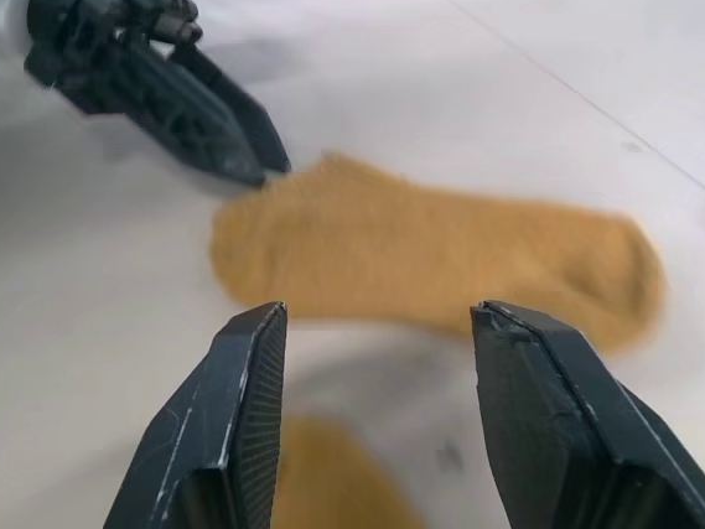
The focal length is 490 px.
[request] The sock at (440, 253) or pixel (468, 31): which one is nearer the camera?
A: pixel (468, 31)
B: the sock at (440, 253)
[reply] B
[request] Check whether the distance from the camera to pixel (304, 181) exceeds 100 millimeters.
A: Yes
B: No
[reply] A
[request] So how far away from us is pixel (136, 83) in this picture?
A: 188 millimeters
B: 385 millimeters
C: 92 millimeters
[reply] A
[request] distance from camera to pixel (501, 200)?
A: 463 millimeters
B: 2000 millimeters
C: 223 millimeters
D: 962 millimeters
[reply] C
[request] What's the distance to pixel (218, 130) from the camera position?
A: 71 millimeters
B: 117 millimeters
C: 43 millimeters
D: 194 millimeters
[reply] D
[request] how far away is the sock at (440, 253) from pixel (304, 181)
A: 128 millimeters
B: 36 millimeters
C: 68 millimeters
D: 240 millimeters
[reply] C
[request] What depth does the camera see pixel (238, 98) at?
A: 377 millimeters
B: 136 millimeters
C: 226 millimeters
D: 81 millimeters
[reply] C
